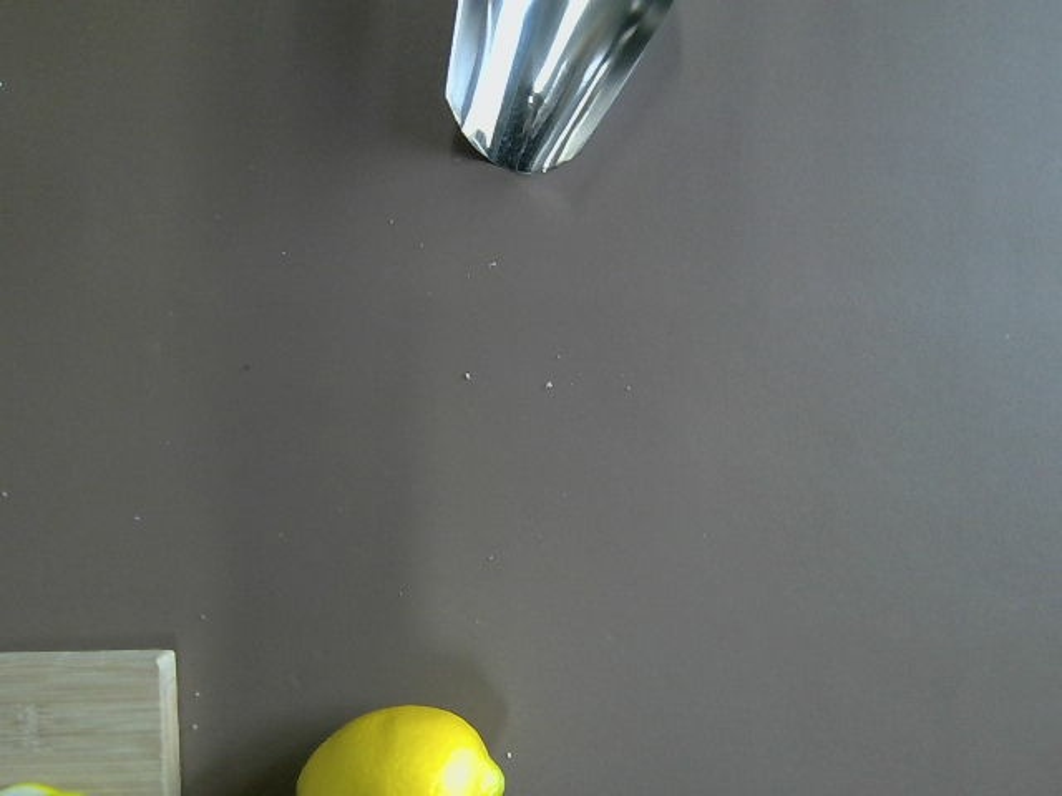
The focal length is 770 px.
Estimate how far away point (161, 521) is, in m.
0.370
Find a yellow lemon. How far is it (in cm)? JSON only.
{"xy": [410, 750], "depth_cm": 32.3}
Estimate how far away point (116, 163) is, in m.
0.373
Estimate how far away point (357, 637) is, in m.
0.369
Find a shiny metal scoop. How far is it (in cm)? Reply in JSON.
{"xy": [540, 67], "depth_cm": 34.9}
